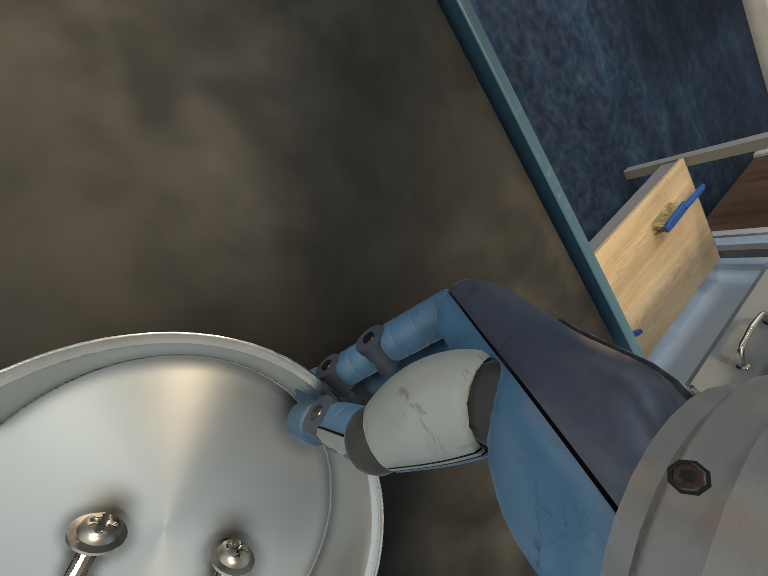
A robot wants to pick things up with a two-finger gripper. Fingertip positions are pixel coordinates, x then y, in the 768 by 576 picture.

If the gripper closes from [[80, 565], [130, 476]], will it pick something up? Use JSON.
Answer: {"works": true}

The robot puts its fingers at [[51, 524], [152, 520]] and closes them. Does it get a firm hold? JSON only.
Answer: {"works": true}

